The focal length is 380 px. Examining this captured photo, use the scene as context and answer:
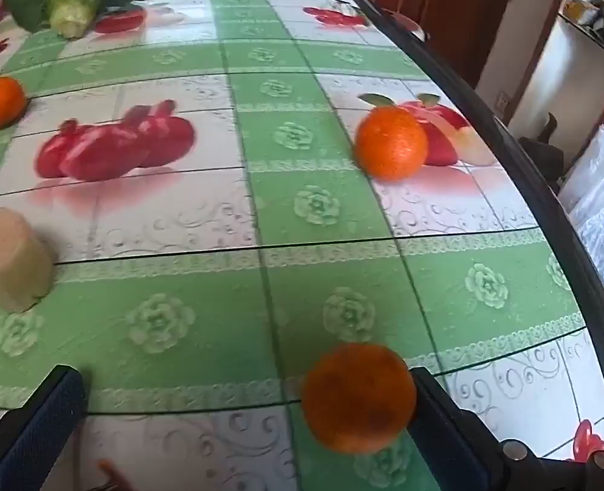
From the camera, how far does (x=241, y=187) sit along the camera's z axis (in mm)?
161

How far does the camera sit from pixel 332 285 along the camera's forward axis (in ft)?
0.45

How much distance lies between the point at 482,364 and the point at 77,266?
161 millimetres

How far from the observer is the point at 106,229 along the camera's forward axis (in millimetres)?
138

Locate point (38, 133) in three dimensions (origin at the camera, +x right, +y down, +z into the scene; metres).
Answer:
(-0.148, -0.068, 0.169)

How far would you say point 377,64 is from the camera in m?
0.26

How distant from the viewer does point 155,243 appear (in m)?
0.14

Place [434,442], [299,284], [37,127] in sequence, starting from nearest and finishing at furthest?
[434,442], [299,284], [37,127]

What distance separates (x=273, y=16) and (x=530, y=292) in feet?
0.99

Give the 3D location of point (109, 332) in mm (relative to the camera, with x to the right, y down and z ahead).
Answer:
(-65, 30, 113)

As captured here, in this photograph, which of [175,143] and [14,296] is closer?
[14,296]

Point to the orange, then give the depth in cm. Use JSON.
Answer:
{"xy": [359, 398], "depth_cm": 9.0}

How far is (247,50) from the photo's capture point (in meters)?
0.25

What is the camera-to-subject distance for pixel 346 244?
0.15 meters

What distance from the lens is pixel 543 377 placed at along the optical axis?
0.415 ft

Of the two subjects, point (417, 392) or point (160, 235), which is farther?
point (160, 235)

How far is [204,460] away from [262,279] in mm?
67

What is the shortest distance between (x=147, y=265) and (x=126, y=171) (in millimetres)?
56
